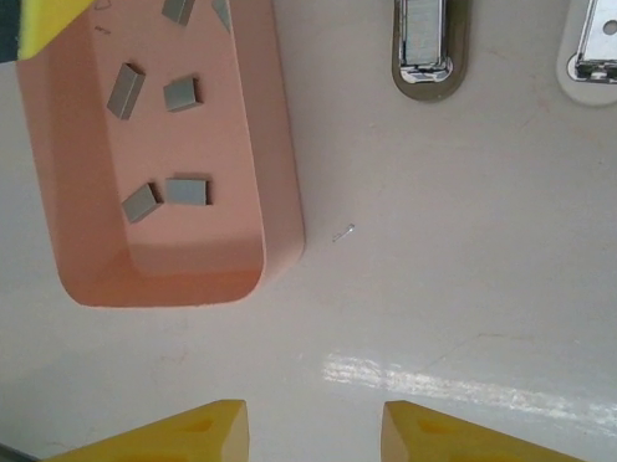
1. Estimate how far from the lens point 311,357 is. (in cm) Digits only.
23.3
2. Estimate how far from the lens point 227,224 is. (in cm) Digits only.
24.5
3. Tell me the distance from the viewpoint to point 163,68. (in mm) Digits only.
253
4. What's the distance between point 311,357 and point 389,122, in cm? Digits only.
11.4
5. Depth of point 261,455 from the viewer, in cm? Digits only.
25.6
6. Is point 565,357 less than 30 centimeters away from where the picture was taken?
yes
